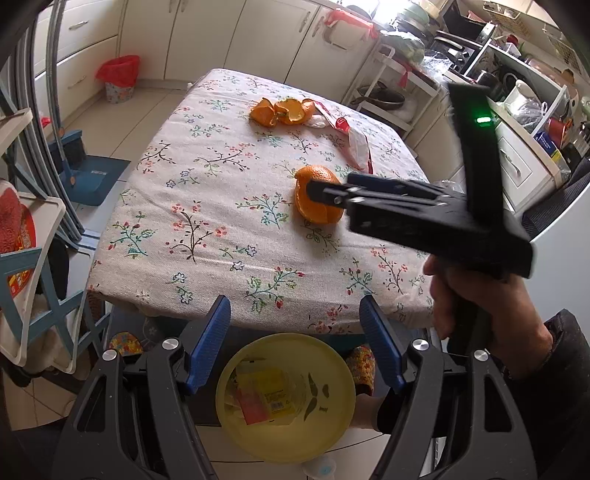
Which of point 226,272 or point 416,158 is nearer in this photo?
point 226,272

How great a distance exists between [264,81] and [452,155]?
0.902m

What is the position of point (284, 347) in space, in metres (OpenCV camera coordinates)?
(-0.016, 0.178, 0.350)

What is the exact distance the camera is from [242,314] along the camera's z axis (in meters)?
0.150

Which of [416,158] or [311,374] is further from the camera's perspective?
[416,158]

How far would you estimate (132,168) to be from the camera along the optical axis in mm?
657

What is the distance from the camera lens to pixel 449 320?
13.9 centimetres

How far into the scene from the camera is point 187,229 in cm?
16.9

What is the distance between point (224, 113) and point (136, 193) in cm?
19.3

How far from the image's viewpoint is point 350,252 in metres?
0.221

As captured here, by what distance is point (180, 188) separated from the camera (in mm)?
187

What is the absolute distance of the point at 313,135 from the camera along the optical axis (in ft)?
1.106

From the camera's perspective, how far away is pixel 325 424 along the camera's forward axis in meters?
0.299

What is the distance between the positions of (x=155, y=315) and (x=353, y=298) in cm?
16.0

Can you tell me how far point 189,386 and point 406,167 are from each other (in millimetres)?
492

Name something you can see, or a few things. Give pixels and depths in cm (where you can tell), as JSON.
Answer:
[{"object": "red-white wrapper", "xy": [356, 142], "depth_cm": 32.5}, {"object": "blue dustpan", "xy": [90, 174]}, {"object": "domed orange peel", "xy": [318, 201], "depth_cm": 17.9}, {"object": "blue-white rack", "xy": [33, 259]}, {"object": "flowered tablecloth", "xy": [206, 207], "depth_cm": 18.7}, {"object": "red-lined bin", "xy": [120, 78]}]

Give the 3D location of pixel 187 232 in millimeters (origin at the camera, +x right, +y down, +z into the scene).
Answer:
(-84, -6, 167)

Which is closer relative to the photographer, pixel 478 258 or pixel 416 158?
pixel 478 258
